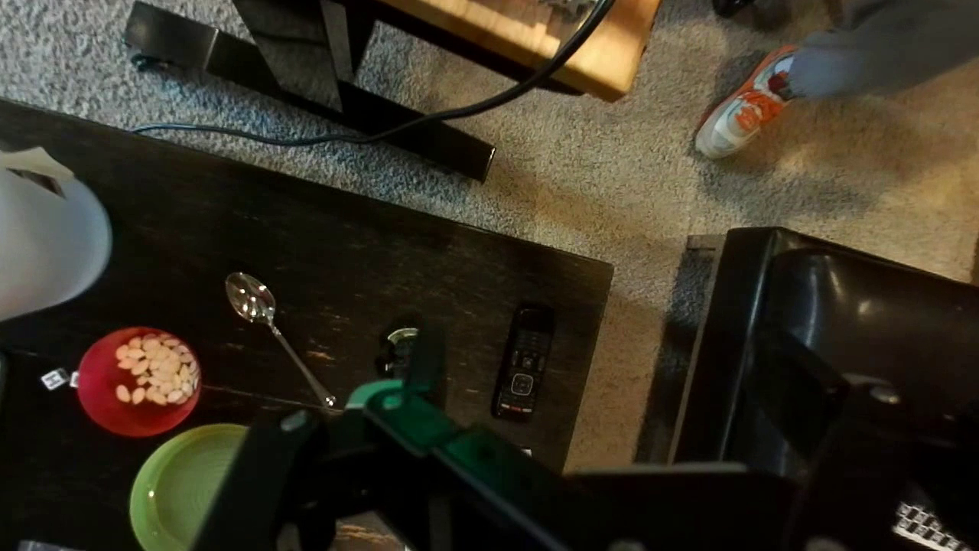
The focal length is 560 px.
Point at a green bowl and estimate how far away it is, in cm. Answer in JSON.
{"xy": [180, 483], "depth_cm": 66.0}
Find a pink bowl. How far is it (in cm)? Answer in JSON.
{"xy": [100, 390], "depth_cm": 62.6}
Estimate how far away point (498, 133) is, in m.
1.124
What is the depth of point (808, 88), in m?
1.061
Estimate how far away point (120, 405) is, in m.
0.636
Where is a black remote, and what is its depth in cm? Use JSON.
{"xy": [524, 363], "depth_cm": 71.5}
